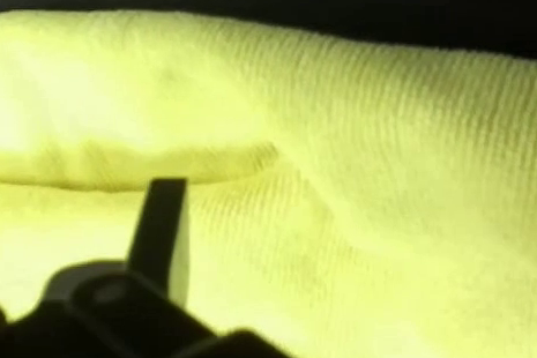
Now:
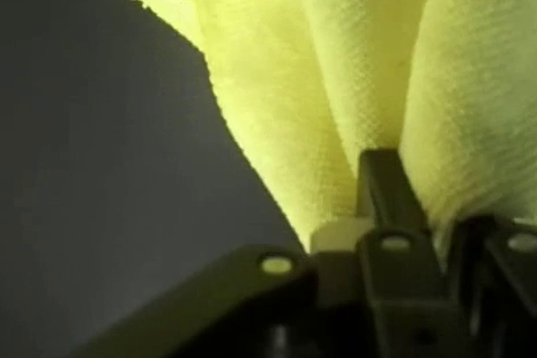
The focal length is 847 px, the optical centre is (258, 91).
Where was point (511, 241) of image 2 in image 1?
on the gripper
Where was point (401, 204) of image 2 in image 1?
on the gripper
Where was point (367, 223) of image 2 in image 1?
on the gripper
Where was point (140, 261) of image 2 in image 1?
out of view
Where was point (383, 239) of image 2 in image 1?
on the gripper
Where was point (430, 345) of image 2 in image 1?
on the gripper
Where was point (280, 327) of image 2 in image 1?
on the gripper
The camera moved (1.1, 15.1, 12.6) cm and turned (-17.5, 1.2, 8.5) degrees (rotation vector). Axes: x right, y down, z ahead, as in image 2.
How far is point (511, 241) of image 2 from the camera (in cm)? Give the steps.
In image 1: it moves with the camera, so can't triangulate
Depth by eye ~ 13.2 cm
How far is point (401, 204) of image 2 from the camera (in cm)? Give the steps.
In image 1: it moves with the camera, so can't triangulate
Depth by eye ~ 14.4 cm
